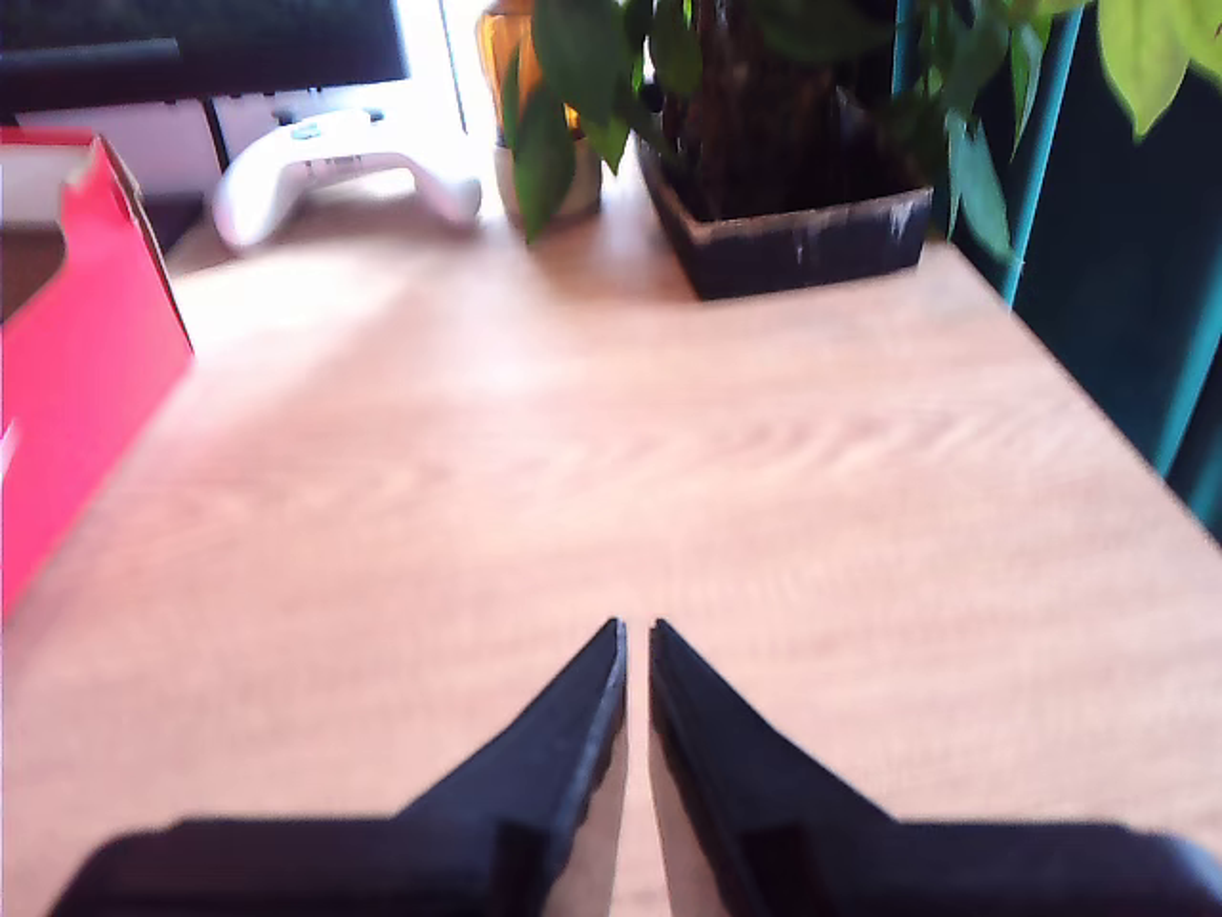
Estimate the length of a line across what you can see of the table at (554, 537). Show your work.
Physical span ~ 41.2 cm
Edge pixels: (54, 563), (1181, 505)
Span in pixels = sqrt((1181 - 54)**2 + (563 - 505)**2) = 1128 px
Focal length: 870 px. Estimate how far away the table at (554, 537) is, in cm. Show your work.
Distance from the camera = focal length * physical span / span in pixels = 870 * 41.2 / 1128 = 31.8 cm
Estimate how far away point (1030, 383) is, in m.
0.366
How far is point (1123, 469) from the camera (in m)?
0.323
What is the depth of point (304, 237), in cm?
52.5
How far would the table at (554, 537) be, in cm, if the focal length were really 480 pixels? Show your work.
Distance from the camera = focal length * physical span / span in pixels = 480 * 41.2 / 1128 = 17.5 cm
